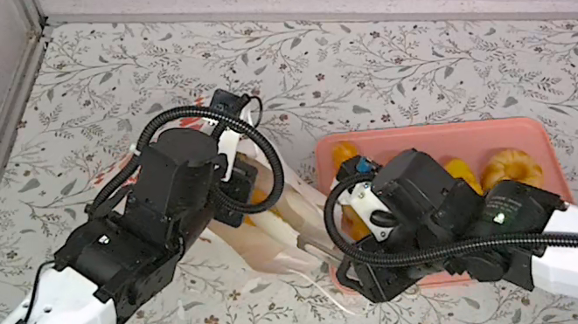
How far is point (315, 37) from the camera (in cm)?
121.8
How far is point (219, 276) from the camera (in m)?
0.921
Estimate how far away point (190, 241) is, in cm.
61.6
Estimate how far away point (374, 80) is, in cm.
115.2
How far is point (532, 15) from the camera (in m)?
1.277
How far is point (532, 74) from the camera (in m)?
1.158
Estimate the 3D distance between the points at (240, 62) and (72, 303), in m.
0.706
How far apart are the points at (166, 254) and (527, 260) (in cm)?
30.7
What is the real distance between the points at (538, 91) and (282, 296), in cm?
56.8
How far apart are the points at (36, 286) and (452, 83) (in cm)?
79.6
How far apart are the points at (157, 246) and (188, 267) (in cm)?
35.7
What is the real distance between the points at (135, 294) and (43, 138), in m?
0.619
